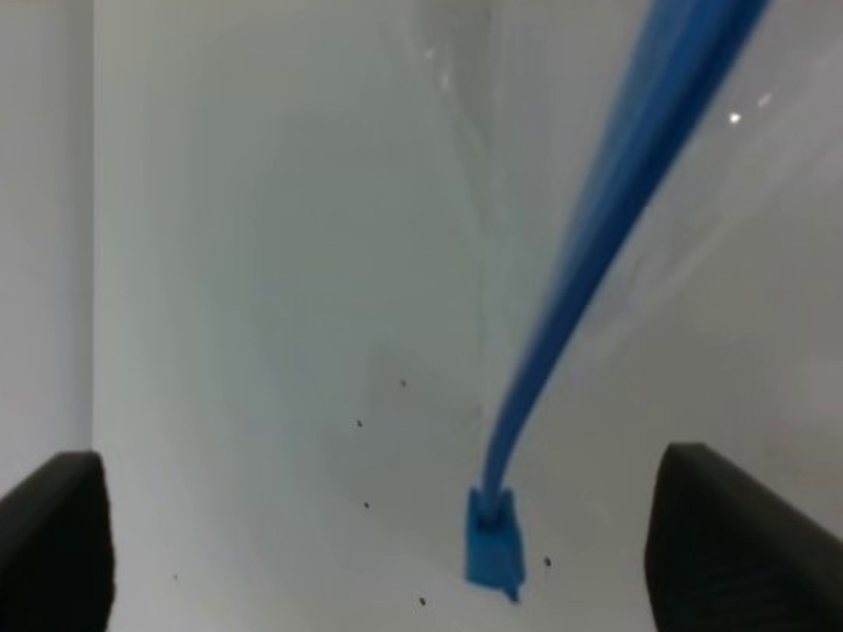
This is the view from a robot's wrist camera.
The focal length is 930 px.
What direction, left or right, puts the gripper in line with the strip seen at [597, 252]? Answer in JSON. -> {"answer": "right"}
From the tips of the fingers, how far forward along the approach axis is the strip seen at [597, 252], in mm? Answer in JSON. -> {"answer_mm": 87}
